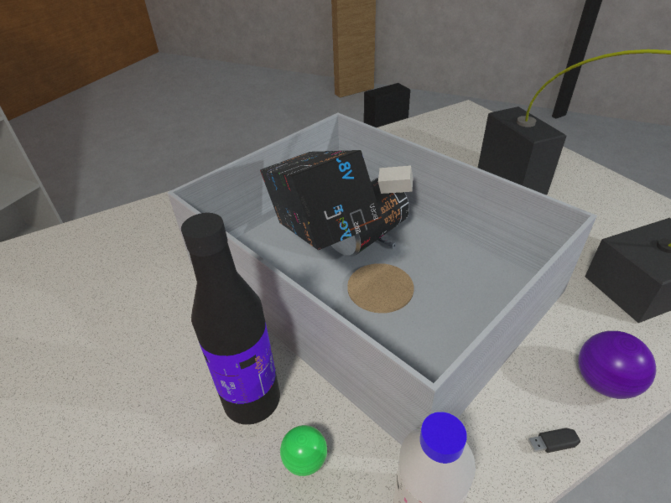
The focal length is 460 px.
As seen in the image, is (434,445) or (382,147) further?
(382,147)

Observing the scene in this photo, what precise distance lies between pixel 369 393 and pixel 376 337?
10.7 cm

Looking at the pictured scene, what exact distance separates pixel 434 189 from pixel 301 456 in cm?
40.3

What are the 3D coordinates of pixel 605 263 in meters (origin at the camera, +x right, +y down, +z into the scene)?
(0.330, 0.015, 0.558)

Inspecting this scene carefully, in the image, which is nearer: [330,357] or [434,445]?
[434,445]

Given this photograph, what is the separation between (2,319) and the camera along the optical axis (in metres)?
0.577

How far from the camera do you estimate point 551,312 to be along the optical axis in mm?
556

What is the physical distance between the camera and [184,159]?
7.657 feet

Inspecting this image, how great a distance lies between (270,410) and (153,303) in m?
0.231

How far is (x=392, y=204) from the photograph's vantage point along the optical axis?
0.620 m

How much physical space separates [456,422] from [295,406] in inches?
8.17

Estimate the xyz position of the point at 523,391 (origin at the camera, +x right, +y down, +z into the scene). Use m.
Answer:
(0.197, 0.146, 0.478)

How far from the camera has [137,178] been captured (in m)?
2.208

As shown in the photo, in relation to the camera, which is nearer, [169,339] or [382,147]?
[169,339]

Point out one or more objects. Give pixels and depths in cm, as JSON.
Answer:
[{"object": "block", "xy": [395, 179], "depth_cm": 59.4}, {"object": "USB stick", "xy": [554, 440], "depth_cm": 42.7}, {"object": "ball", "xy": [303, 450], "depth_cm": 39.7}]

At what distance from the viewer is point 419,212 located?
2.271ft

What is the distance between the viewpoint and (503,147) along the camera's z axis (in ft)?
2.362

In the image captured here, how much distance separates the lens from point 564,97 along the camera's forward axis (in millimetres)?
2457
